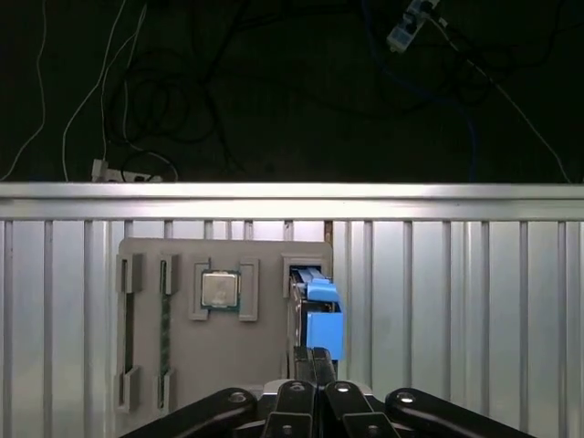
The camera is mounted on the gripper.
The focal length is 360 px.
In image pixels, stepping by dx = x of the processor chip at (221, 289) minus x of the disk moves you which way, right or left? left
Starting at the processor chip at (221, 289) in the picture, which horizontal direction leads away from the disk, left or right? left
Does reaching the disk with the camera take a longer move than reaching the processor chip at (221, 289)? no
